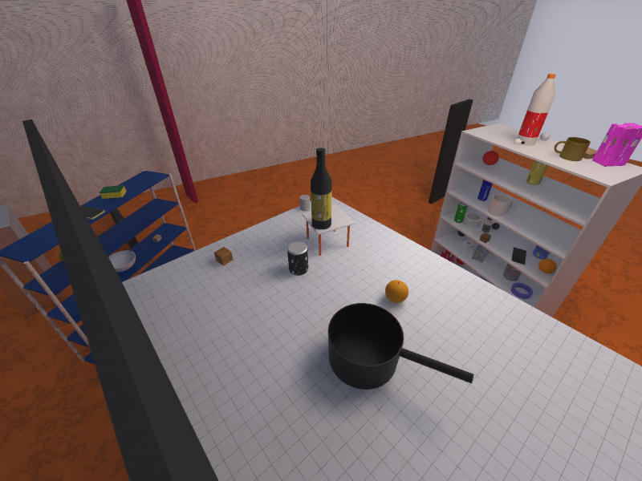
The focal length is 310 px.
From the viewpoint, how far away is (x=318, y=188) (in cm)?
108.4

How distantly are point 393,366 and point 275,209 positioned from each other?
7.437ft

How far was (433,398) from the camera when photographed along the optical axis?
798 mm

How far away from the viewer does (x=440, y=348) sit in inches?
36.01

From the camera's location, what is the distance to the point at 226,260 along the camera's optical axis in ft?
3.986

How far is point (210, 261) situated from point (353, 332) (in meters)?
0.637

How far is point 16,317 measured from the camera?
6.298 ft

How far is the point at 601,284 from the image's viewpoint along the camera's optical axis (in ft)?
6.855

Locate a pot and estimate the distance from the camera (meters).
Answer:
[373,345], 0.919 meters

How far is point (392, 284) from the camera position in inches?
40.57

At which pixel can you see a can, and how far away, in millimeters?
(298, 258), 1111 millimeters

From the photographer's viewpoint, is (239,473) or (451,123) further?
(451,123)

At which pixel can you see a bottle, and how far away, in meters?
(321, 193), 1.094 meters

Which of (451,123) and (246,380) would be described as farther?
(451,123)

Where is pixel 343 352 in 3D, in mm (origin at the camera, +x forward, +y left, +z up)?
(903, -66, -325)

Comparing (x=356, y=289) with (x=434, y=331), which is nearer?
(x=434, y=331)

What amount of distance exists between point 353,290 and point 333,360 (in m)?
0.323

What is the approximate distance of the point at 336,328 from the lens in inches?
36.03

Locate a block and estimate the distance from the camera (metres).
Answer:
(223, 256), 1.192 metres

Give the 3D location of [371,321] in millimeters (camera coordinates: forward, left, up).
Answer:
(940, -154, -246)

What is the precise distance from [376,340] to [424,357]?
0.651ft
